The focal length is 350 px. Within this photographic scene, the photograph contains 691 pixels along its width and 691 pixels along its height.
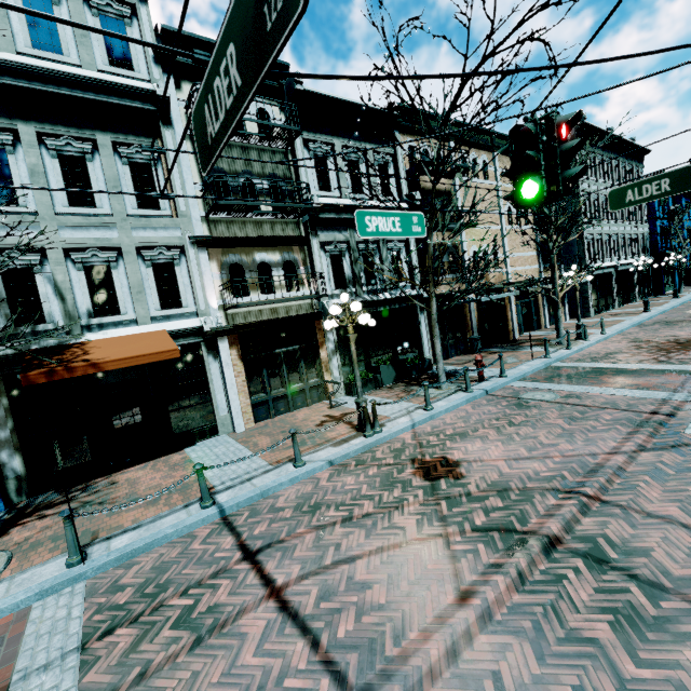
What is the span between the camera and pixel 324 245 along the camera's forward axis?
1314 cm

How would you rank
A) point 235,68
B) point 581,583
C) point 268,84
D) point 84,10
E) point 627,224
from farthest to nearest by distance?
point 627,224 → point 268,84 → point 84,10 → point 581,583 → point 235,68

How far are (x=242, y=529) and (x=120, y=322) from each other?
22.9 feet

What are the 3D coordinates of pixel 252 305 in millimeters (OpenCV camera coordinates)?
(-2821, -1223, 10438)

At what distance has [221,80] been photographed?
82.1 inches

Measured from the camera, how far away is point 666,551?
13.3 ft

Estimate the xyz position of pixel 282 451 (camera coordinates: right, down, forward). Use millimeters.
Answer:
(-1604, 2701, 8773)

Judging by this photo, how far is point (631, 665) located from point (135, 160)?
13.8 m

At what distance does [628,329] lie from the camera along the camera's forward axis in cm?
1850

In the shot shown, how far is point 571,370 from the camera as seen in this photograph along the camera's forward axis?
12312mm

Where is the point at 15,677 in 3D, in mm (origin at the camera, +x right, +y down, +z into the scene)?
(-3599, 3622, 3770)

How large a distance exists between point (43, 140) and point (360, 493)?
11.7 meters

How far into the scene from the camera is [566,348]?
15.4 metres

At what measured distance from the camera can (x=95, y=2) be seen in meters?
9.30

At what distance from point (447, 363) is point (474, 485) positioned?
11121mm

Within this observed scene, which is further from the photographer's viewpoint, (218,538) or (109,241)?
(109,241)

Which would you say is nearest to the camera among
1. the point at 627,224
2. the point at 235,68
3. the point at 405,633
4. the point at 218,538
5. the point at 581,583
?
the point at 235,68

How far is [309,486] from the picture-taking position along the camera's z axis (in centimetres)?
700

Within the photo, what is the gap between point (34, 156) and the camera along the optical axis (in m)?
8.72

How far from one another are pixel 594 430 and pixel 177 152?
8.89 metres

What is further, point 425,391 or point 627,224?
point 627,224

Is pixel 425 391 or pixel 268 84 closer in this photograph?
pixel 425 391

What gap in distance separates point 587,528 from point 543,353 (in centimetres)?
1239
